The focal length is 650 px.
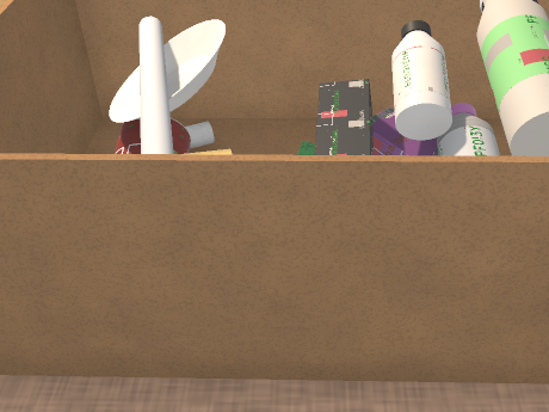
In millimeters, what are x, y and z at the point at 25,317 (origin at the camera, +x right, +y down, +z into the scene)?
(-188, 84, 504)

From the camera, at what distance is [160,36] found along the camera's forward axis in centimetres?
68.1

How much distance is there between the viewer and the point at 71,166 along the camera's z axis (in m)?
0.409

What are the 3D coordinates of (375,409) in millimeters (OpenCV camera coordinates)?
(79, 159, 512)

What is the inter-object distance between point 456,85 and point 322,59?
16.9cm

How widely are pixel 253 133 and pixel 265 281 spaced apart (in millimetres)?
379

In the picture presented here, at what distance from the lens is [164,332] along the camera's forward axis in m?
0.507

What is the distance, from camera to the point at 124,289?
0.478 meters

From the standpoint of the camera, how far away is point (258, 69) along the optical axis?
0.796 metres

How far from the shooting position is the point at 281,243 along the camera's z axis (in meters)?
0.440

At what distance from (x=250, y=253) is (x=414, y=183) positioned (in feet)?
0.403

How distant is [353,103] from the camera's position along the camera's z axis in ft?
1.955

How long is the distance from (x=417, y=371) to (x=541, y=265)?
0.461 ft

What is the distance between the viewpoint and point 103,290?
18.91 inches

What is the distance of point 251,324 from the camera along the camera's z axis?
0.495 meters

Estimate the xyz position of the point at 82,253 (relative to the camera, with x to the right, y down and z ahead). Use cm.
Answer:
(-13.2, 3.3, 45.7)
